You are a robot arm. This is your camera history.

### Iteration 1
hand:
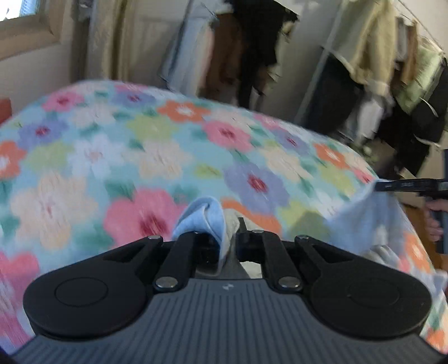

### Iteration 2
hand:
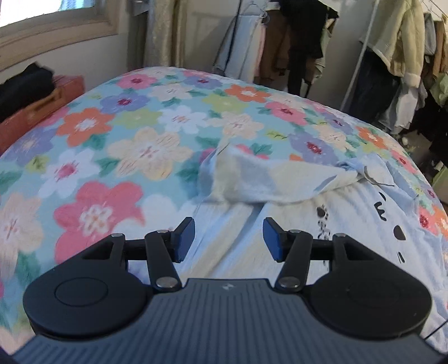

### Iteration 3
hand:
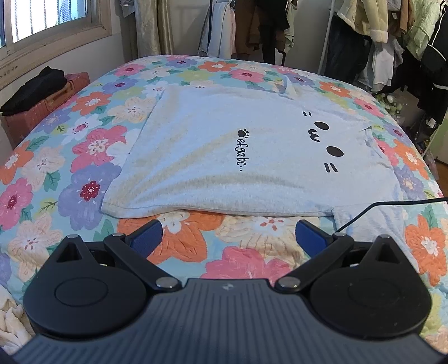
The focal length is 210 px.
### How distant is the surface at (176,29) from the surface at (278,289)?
It's about 183.3cm.

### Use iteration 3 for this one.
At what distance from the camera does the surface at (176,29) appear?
Approximately 130.5cm.

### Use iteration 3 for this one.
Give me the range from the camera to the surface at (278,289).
It's 6.1cm away.

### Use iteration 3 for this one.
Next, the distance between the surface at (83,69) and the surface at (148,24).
About 58.7cm apart.

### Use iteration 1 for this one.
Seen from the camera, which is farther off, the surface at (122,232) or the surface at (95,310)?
The more distant is the surface at (122,232).

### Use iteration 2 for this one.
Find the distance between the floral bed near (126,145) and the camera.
Maybe 40.4cm.

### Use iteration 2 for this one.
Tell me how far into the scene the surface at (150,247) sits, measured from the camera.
The surface at (150,247) sits about 8.7cm away.

